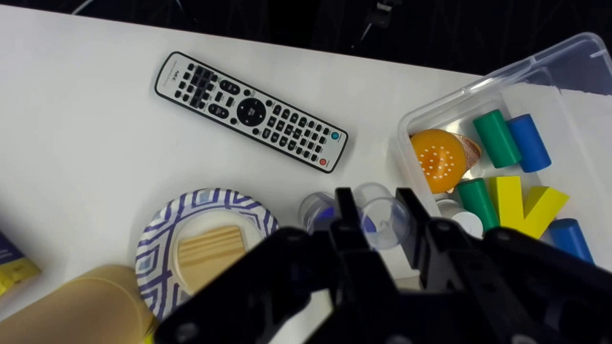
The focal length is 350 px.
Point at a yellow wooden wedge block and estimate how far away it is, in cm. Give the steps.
Location: (504, 185)
Endpoints: (493, 204), (522, 201)
Span in the image = √((522 - 493)² + (204 - 201)²) = 29 px
Physical span ≈ 3.4 cm
Distance from the camera = focal length · physical span / span in the image = 350 · 3.4 / 29 = 41.0 cm
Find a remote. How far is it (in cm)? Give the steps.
Location: (194, 85)
Endpoints: (160, 69), (341, 153)
Span in the image = √((341 - 160)² + (153 - 69)²) = 200 px
Physical span ≈ 20.8 cm
Distance from the camera = focal length · physical span / span in the image = 350 · 20.8 / 200 = 36.4 cm
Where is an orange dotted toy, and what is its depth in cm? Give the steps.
Location: (436, 145)
Endpoints: (431, 129), (453, 187)
Span in the image = √((453 - 431)² + (187 - 129)²) = 62 px
Physical span ≈ 6.9 cm
Distance from the camera = focal length · physical span / span in the image = 350 · 6.9 / 62 = 39.0 cm
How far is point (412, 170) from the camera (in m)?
0.32
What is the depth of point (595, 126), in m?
0.43
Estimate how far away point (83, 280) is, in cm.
32.2
